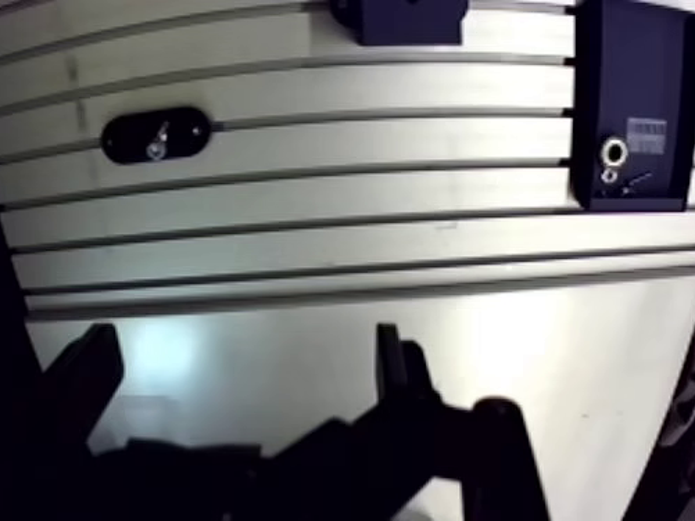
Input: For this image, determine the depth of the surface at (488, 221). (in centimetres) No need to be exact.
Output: approximately 51cm
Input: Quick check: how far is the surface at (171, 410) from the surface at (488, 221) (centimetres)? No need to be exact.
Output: approximately 41cm
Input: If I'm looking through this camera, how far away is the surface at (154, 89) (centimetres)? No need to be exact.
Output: approximately 44cm
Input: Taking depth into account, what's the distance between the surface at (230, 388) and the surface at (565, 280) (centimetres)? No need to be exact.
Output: approximately 38cm
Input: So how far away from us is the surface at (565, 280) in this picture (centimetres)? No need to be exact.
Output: approximately 54cm
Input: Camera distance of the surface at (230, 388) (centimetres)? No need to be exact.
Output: approximately 56cm
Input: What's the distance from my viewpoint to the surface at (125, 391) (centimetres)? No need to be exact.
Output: approximately 56cm
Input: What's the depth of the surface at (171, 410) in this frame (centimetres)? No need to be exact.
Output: approximately 57cm
